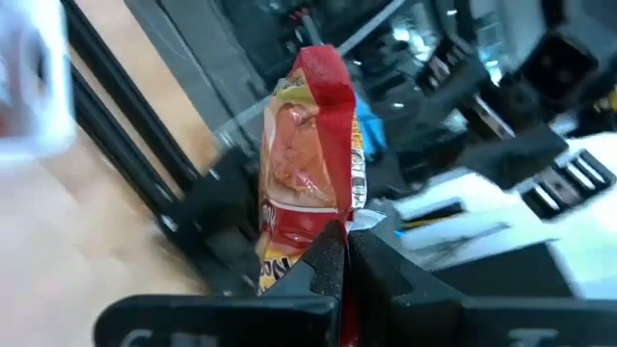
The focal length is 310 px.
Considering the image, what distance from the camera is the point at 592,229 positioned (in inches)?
99.92

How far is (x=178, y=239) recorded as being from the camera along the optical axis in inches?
12.29

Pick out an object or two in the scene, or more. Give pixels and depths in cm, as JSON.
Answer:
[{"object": "packet", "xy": [308, 145], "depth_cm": 11.1}]

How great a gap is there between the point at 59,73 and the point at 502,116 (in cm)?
33.8

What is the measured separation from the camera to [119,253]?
10.73 inches

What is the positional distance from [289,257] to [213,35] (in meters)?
2.72

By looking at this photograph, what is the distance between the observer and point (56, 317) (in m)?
0.21

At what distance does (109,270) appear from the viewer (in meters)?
0.26

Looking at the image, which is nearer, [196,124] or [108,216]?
[108,216]

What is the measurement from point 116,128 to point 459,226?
3.27m

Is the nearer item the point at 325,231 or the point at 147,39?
the point at 325,231

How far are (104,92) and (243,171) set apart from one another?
19.2 centimetres

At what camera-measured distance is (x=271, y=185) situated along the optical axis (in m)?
0.12

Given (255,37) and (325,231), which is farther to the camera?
(255,37)

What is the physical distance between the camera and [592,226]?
8.333 ft

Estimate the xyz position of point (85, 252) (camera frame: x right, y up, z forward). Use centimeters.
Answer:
(-18.2, -6.1, 24.8)

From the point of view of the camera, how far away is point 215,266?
33.6 centimetres

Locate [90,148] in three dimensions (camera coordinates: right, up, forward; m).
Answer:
(-0.203, 0.026, 0.284)
